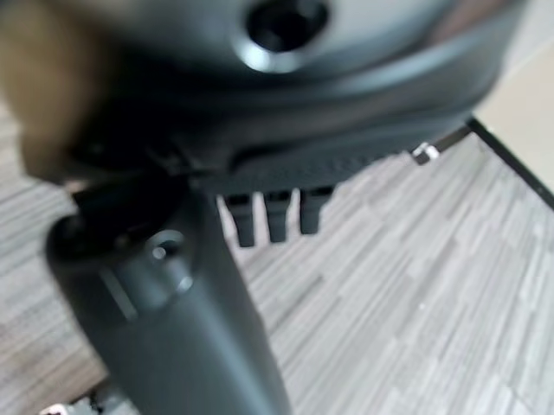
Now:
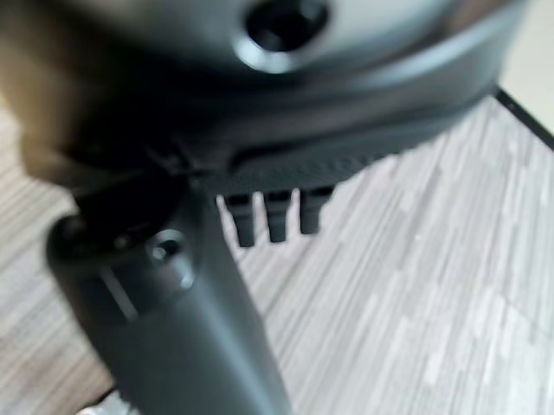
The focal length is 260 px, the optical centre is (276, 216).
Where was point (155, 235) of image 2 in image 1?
on the gripper
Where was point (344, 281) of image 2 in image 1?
[337, 337]
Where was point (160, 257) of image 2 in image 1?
on the gripper
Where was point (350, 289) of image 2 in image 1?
[341, 347]
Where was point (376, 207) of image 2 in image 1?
[381, 267]
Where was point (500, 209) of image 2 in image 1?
[517, 292]
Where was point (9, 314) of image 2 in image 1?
[16, 304]
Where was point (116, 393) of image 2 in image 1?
[88, 404]
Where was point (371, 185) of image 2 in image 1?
[380, 244]
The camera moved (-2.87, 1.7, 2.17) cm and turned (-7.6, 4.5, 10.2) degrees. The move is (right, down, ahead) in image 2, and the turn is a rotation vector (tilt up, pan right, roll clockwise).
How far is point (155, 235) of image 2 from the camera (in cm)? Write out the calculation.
In image 1: it moves with the camera, so can't triangulate
Depth ≈ 5.2 cm
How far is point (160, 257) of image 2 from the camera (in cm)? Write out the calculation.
In image 1: it moves with the camera, so can't triangulate
Depth ≈ 5.2 cm
